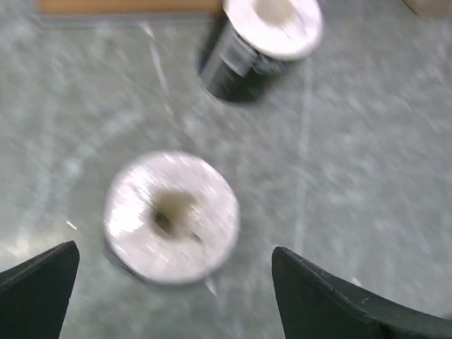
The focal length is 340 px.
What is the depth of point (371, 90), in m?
0.461
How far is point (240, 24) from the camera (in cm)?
30.3
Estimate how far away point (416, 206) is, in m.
0.442
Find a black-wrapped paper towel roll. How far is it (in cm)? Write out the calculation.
Position in the image: (171, 211)
Edge pixels: (104, 217), (239, 217)
Apparent span = 239 - 104 = 135 px
True span: about 10.2 cm
Distance = focal length * true span / apparent span = 340 * 10.2 / 135 = 25.7 cm
